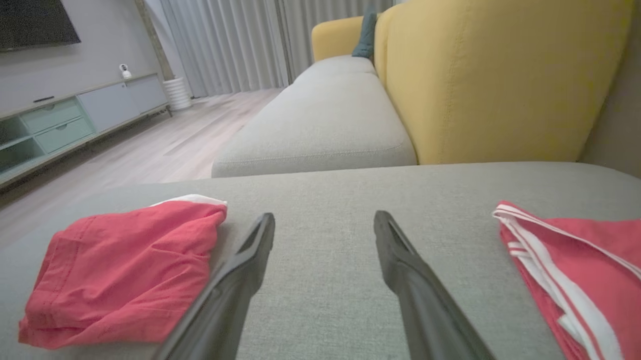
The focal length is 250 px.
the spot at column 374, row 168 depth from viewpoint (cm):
45
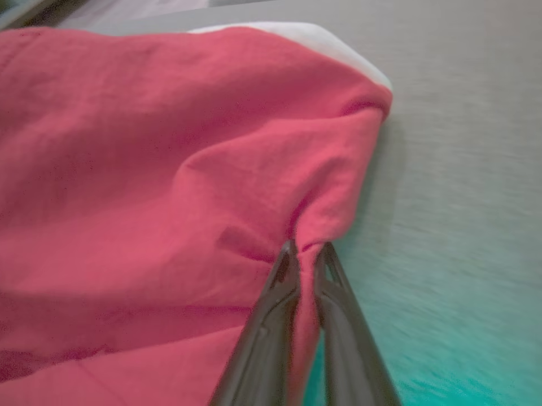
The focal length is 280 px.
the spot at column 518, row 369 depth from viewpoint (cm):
7
